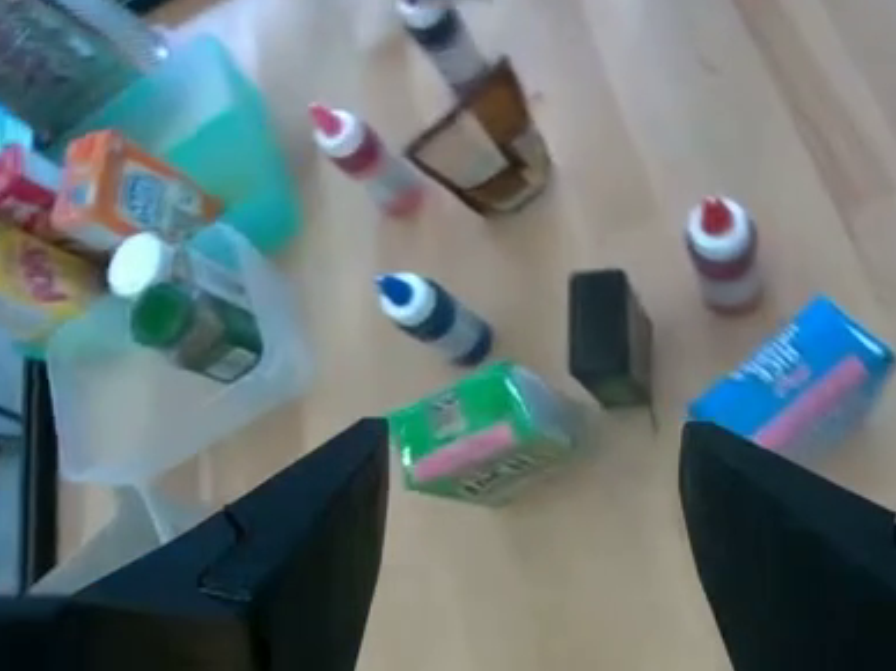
Jaw opening for the blue-capped bottle at pixel (427,313) (m)?

0.032 metres

What distance separates the green packet at pixel (485,433) from the camera (m)?

0.346 metres

